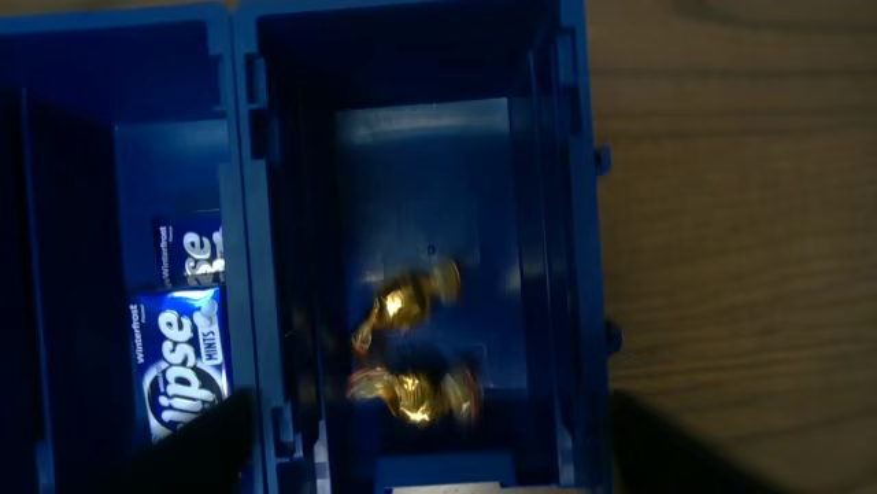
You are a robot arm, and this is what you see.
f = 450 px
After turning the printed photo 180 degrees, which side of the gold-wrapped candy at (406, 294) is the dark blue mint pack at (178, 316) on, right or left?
Right
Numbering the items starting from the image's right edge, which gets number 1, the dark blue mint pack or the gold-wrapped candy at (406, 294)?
The gold-wrapped candy
